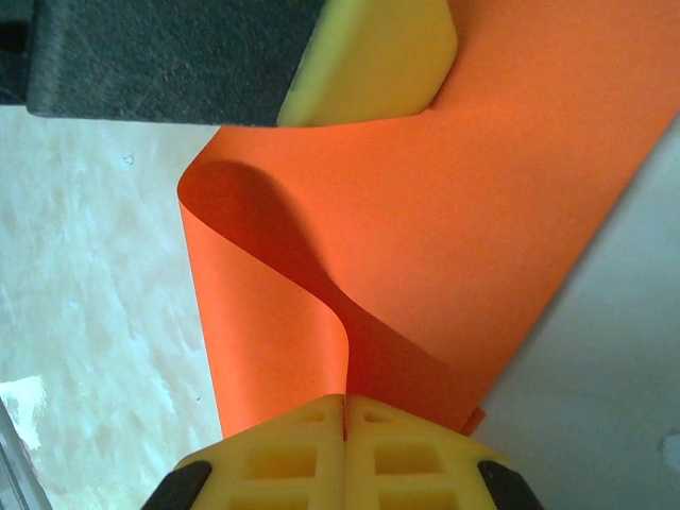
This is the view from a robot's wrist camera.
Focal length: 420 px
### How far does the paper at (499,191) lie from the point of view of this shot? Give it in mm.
It's 80 millimetres away.

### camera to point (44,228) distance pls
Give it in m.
It's about 0.206 metres away.

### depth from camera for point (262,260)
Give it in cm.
I'd estimate 11.2 centimetres.

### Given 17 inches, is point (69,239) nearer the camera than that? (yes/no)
Yes.

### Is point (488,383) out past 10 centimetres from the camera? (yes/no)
No.

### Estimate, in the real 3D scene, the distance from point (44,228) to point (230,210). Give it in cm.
Around 14.6 centimetres, point to point.

